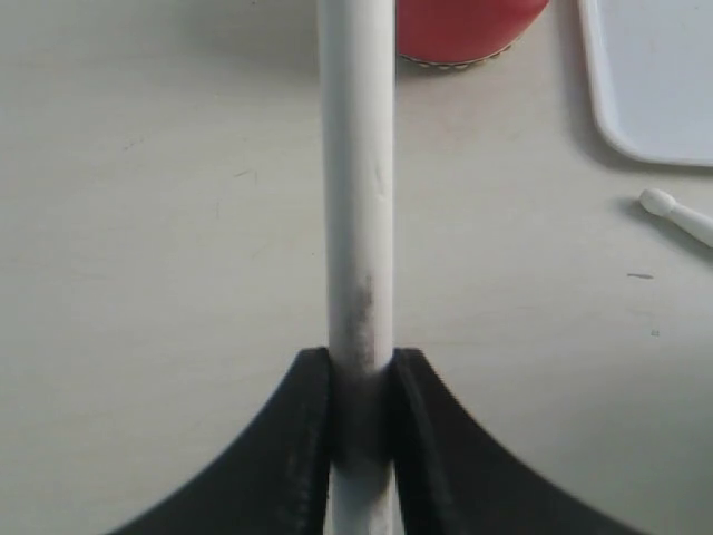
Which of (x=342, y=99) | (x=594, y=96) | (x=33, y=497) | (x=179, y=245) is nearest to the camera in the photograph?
(x=342, y=99)

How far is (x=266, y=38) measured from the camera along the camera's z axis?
378 millimetres

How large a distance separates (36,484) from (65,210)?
14.7 centimetres

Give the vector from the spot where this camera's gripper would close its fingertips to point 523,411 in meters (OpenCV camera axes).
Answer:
(0.082, 0.053, 0.156)

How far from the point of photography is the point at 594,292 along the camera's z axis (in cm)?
30.1

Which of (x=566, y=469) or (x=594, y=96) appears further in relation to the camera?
(x=594, y=96)

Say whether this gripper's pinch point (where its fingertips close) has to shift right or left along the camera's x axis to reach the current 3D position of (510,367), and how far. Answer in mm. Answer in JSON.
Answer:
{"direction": "right", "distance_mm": 79}

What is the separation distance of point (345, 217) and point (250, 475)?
4.7 centimetres

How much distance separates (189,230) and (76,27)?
0.18 meters

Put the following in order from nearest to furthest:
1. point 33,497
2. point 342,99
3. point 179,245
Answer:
point 342,99 → point 33,497 → point 179,245

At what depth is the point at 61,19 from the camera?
385 mm

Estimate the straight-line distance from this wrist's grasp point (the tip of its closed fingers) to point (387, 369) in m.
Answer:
0.02

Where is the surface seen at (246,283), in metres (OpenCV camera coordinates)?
(-0.060, 0.023, 0.303)

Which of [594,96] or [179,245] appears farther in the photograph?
[594,96]

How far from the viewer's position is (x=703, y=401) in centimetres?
27.7

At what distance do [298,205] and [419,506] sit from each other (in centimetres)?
25.4

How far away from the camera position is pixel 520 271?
1.006 ft

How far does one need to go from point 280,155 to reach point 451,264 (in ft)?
0.41

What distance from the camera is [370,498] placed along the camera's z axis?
0.355ft

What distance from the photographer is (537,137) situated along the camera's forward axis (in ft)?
1.13

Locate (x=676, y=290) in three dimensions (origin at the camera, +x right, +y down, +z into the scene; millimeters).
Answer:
(176, 26, 302)

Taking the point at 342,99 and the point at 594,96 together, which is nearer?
the point at 342,99

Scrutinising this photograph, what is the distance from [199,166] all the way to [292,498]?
292mm

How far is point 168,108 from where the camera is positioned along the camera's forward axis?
1.158 feet

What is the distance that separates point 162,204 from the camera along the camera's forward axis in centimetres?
32.3

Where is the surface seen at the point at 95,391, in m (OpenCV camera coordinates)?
(-0.130, 0.075, 0.278)

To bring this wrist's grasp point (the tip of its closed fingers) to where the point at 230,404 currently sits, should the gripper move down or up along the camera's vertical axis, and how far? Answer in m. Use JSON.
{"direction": "down", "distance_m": 0.049}
